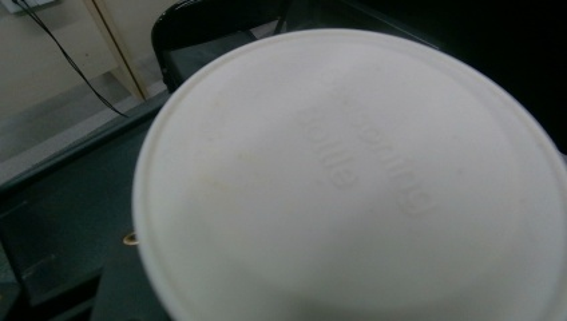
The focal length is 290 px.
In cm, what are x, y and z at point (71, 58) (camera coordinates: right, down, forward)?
(-109.2, -52.9, 148.1)

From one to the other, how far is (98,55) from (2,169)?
726 millimetres

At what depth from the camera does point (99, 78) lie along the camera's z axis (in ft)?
5.75

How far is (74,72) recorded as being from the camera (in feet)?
5.00

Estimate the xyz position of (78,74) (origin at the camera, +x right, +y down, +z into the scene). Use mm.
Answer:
(-1097, -463, 1537)

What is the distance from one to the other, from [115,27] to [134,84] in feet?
1.05

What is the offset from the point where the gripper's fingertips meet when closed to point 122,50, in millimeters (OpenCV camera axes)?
(-892, -613, 1462)

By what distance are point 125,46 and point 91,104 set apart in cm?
39.2

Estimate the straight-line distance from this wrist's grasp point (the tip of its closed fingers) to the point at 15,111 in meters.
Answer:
1.91

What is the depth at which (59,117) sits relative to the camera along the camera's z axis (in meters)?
1.59

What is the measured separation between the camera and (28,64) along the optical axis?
1.38m

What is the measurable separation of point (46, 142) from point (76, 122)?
174 mm

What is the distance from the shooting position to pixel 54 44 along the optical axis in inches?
55.08

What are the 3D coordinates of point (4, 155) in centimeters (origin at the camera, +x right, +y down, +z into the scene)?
(-138.7, -2.5, 143.3)

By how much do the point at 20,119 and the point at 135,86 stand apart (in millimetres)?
609

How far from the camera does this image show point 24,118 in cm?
156.6

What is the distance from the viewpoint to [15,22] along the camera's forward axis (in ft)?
4.14

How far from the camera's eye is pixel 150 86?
5.823ft

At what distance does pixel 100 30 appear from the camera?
57.48 inches

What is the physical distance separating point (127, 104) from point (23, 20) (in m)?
0.55
